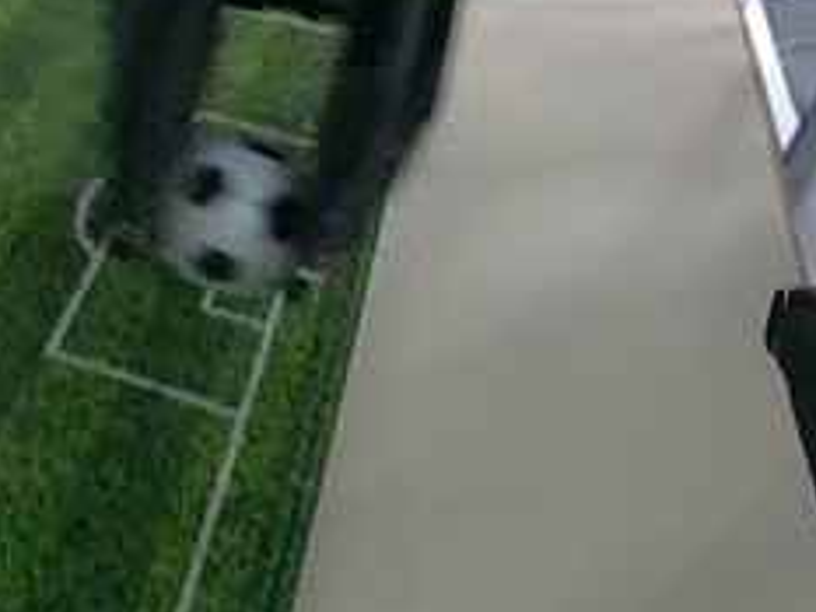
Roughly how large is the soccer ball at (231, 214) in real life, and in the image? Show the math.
Actual size ≈ 2.1 cm
Endpoints: (231, 141), (231, 288)
Size in the image = 288 − 141 = 147 px
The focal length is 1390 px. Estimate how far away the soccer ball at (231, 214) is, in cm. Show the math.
Distance = focal length × actual size / size in the image = 1390 × 2.1 / 147 = 19.9 cm
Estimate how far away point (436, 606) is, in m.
0.179
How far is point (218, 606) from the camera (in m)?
0.170
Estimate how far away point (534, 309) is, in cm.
23.7
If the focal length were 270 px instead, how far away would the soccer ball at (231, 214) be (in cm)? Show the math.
Distance = focal length × actual size / size in the image = 270 × 2.1 / 147 = 3.9 cm
